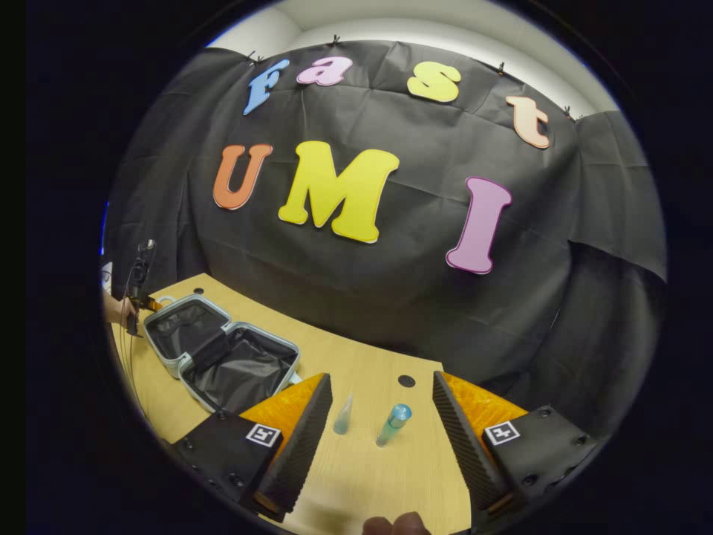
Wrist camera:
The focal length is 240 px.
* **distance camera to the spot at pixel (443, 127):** 24 in
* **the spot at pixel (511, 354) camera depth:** 28 in
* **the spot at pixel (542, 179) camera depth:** 22 in
